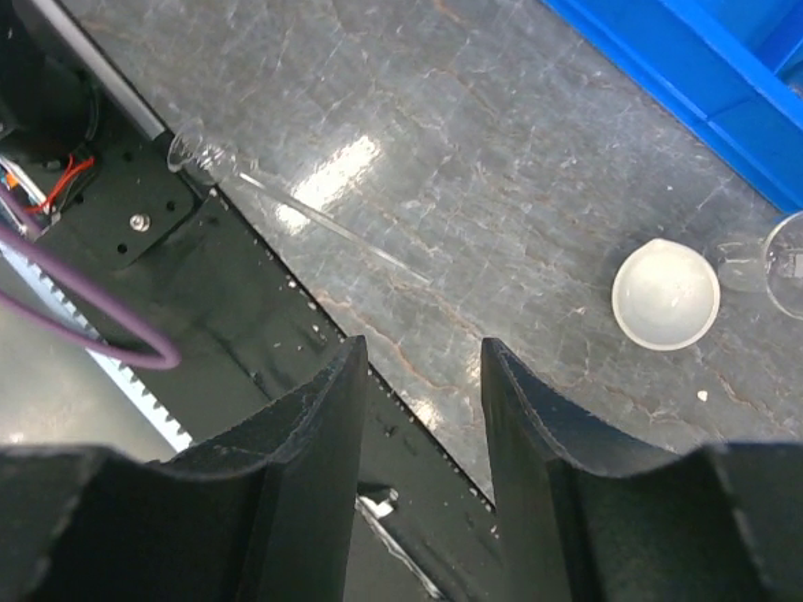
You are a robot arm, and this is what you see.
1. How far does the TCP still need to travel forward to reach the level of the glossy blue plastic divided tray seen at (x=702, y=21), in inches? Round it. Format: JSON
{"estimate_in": 7}
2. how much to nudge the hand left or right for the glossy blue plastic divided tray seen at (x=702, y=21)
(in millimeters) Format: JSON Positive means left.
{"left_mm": -132}
